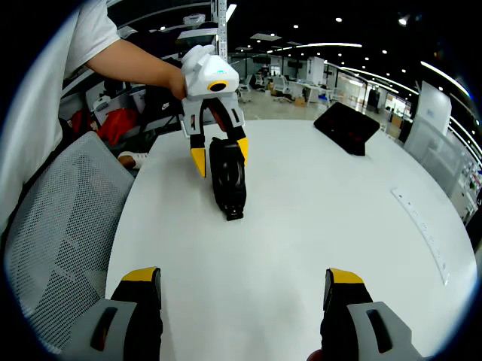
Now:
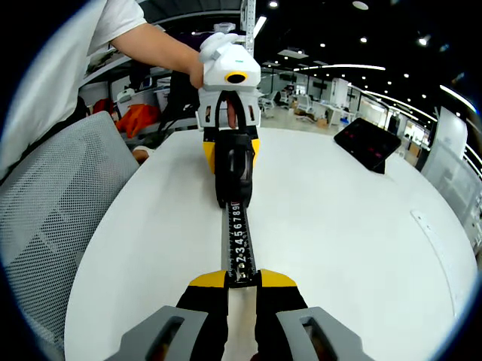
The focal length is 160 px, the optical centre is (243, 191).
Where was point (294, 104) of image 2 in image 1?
[270, 85]
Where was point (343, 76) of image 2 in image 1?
[318, 54]
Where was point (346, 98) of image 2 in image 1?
[322, 76]
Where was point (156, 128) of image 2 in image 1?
[137, 131]
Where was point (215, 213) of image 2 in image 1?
[216, 215]
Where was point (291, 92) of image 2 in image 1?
[266, 74]
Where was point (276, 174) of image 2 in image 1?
[263, 170]
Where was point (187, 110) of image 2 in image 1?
[166, 110]
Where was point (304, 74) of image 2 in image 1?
[278, 55]
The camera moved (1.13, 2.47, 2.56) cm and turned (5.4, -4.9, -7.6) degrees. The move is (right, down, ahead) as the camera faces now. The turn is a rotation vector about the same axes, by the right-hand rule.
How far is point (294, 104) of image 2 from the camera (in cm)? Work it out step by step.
In image 1: (270, 85)
Lens distortion: too large to triangulate
Depth by eye ≈ 432.0 cm
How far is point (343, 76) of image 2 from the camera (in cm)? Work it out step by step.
In image 1: (318, 54)
Lens distortion: too large to triangulate
Depth by eye ≈ 360.7 cm
